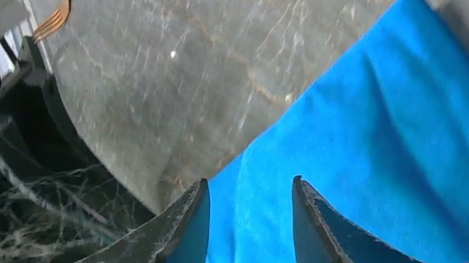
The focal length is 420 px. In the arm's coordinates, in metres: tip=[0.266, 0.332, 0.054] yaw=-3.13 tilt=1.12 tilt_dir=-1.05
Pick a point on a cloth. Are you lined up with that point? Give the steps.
Cloth: pixel (400, 135)
Where the gripper would land if lowered straight down: (324, 181)
Offset right in the picture ≈ 0.035 m
Offset up in the picture ≈ 0.019 m
Picture right, in the arm's axes = (cos(yaw), sin(yaw)) = (cos(-3.13), sin(-3.13)) = (-1.000, -0.012)
Picture up, in the arm's axes = (-sin(yaw), cos(yaw)) = (0.012, -1.000)
Move = offset right * picture right + offset up * picture up = 0.035 * (-1.000, -0.012) + 0.019 * (0.012, -1.000) = (-0.035, -0.019) m
Goal = tip + move = (0.266, 0.332) + (-0.035, -0.019) = (0.231, 0.313) m
Length of the move = sqrt((-0.035)^2 + (-0.019)^2) = 0.040 m
Lined up (within 0.02 m)? 0.040 >= 0.02, so no
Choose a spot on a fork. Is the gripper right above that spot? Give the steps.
Fork: pixel (49, 26)
Where the gripper would land if lowered straight down: (324, 181)
Offset right in the picture ≈ -0.351 m
Offset up in the picture ≈ 0.143 m
Picture right, in the arm's axes = (cos(yaw), sin(yaw)) = (cos(-3.13), sin(-3.13)) = (-1.000, -0.012)
Picture up, in the arm's axes = (-sin(yaw), cos(yaw)) = (0.012, -1.000)
Move = offset right * picture right + offset up * picture up = -0.351 * (-1.000, -0.012) + 0.143 * (0.012, -1.000) = (0.353, -0.139) m
Goal = tip + move = (0.266, 0.332) + (0.353, -0.139) = (0.619, 0.193) m
Length of the move = sqrt(0.353^2 + (-0.139)^2) = 0.379 m
Lined up (within 0.02 m)? 0.379 >= 0.02, so no
